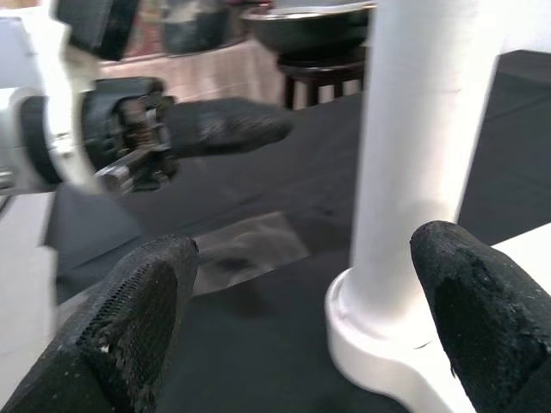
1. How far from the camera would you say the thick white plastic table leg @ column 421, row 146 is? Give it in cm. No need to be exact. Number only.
13
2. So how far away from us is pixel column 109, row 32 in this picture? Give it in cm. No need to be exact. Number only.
18
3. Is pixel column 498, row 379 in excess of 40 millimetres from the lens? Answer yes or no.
yes
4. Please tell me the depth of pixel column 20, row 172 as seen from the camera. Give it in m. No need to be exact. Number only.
0.19
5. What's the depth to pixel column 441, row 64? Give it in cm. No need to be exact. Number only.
11
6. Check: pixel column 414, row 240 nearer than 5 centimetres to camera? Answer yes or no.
no
